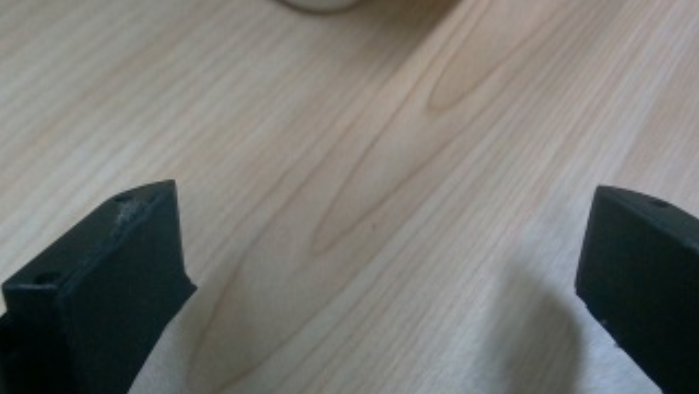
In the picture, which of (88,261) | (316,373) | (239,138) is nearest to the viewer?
(88,261)

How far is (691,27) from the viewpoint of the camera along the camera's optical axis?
0.14 metres

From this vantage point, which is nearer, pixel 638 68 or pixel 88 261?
pixel 88 261

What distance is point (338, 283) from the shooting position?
10.5 cm

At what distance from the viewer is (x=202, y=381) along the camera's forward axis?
3.77 inches

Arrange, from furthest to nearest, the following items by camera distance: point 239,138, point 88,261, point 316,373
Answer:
point 239,138 > point 316,373 > point 88,261

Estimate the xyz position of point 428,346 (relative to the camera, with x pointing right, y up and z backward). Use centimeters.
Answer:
(1.6, -3.1, -10.0)

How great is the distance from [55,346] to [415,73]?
0.349 feet

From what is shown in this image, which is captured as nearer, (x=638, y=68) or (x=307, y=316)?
(x=307, y=316)

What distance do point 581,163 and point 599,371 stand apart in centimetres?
5.0

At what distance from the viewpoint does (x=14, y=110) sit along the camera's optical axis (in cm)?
12.6

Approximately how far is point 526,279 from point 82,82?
0.13m

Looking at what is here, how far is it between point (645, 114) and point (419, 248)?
0.07m

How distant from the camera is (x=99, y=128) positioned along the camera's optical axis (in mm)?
123

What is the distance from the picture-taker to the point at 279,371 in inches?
3.82

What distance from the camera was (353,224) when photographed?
112 mm

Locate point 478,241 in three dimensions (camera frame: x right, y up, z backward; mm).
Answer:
(30, -10, -110)

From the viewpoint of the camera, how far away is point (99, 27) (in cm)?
14.0

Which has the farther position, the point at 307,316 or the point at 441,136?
the point at 441,136

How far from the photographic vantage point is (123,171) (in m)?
0.12

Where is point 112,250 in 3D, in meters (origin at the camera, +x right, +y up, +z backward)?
(-0.034, -0.008, -0.068)

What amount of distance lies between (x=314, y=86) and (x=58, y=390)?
0.306 ft
